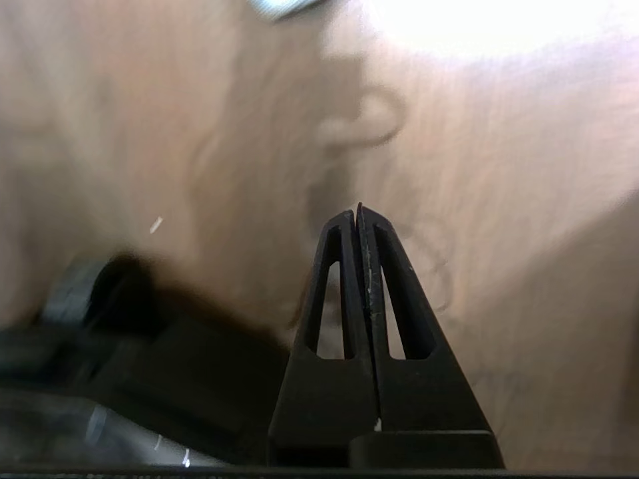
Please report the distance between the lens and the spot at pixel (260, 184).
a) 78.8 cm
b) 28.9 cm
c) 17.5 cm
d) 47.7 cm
d
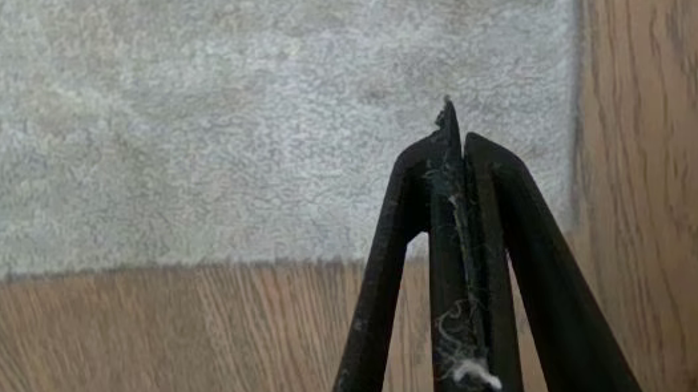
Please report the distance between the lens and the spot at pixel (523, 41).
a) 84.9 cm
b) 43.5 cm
b
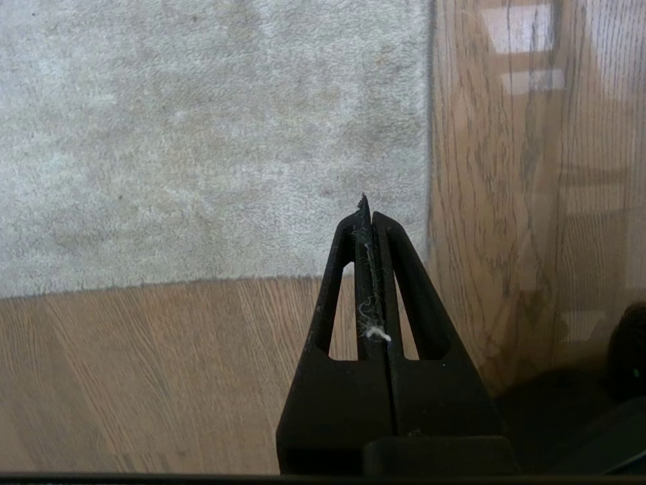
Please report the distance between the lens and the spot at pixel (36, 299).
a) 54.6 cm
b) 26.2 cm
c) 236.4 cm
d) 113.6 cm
a
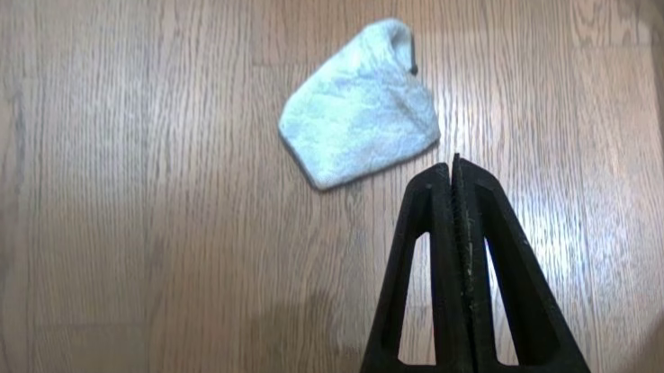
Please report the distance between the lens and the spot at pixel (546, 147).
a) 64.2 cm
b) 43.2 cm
a
